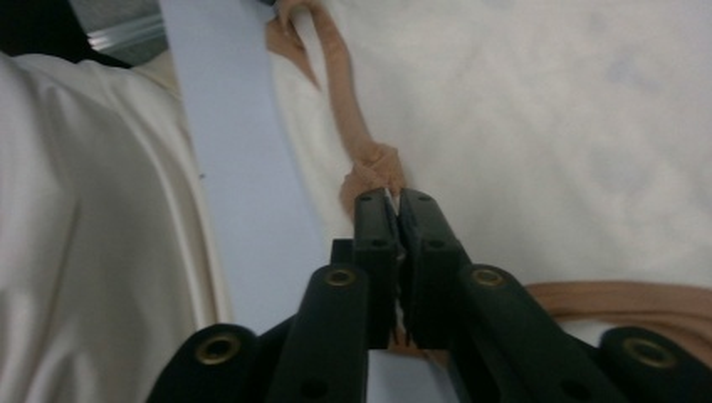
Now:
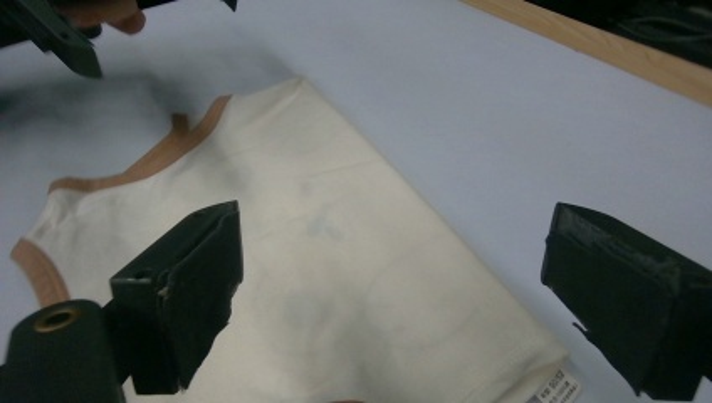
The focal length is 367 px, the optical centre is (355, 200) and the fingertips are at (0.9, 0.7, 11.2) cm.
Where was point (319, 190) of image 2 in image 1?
[618, 26]
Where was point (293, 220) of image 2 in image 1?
[584, 59]
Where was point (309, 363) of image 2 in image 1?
[633, 233]
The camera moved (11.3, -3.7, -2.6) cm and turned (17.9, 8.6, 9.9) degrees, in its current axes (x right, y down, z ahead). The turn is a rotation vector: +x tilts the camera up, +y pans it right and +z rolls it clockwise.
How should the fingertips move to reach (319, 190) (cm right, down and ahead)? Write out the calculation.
Match in image 1: (618, 26)
Lens distortion: small
With the camera's turn undone = (618, 26) rotated by (-17.9, -8.6, -9.9) degrees = (504, 130)
Shift in x = 504 - 319 = 185 px
Pixels from centre = 504 - 355 = 149 px
Depth = (focal length * move right - pixels from centre * move ahead) / shift = (367 * 11.3 - 149 * (-2.6)) / 185 = (4147.1 - (-387.4)) / 185 = 4534.5 / 185 = 24.5 cm
Right of the camera = (x - centre x) * depth / focal length = (319 - 355) * 24.5 / 367 = -2.4 cm
Down from the camera = (y - centre y) * depth / focal length = (190 - 200) * 24.5 / 367 = -0.7 cm
From the fingertips = (right, down, depth) - fingertips = (-2.4, -0.7, 24.5) - (0.9, 0.7, 11.2) = (-3.3, -1.4, 13.3) cm
Between the fingers? no
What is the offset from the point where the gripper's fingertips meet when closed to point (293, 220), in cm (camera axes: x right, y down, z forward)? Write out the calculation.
Match in image 1: (584, 59)
Lens distortion: small
With the camera's turn undone = (584, 59) rotated by (-17.9, -8.6, -9.9) degrees = (486, 158)
Shift in x = 486 - 293 = 193 px
Pixels from centre = 486 - 355 = 131 px
Depth = (focal length * move right - pixels from centre * move ahead) / shift = (367 * 11.3 - 131 * (-2.6)) / 193 = (4147.1 - (-340.6)) / 193 = 4487.7 / 193 = 23.3 cm
Right of the camera = (x - centre x) * depth / focal length = (293 - 355) * 23.3 / 367 = -3.9 cm
Down from the camera = (y - centre y) * depth / focal length = (220 - 200) * 23.3 / 367 = 1.3 cm
From the fingertips = (right, down, depth) - fingertips = (-3.9, 1.3, 23.3) - (0.9, 0.7, 11.2) = (-4.8, 0.6, 12.1) cm
Between the fingers? no
